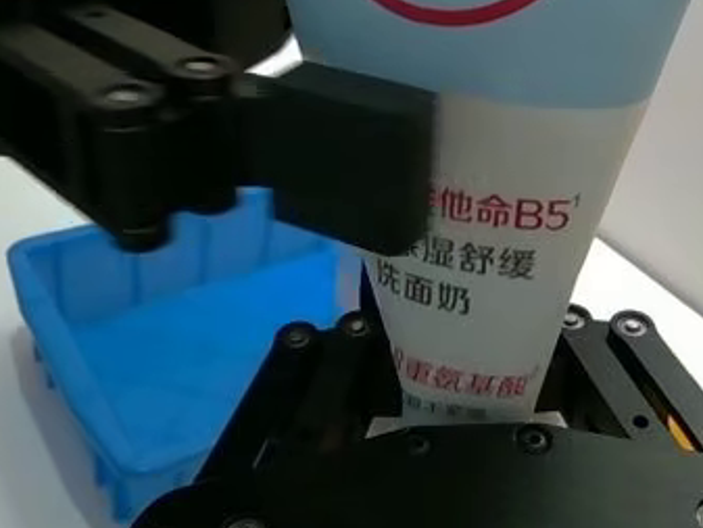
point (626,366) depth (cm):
14.8
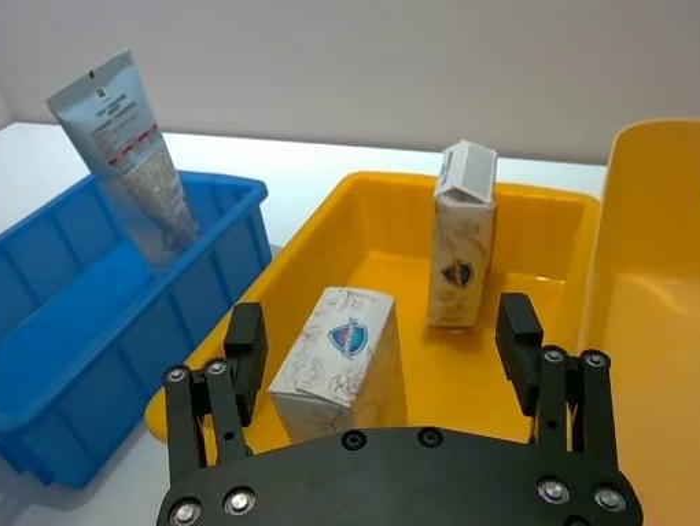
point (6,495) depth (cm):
30.7
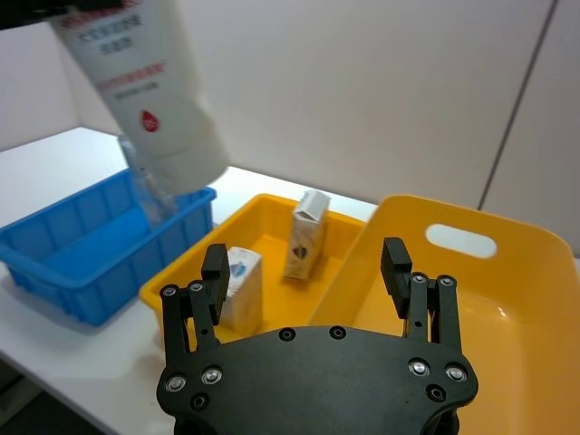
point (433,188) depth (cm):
55.3
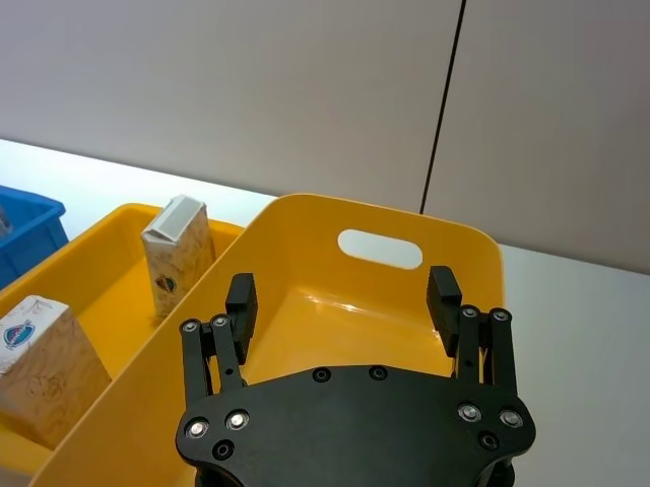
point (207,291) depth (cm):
27.4
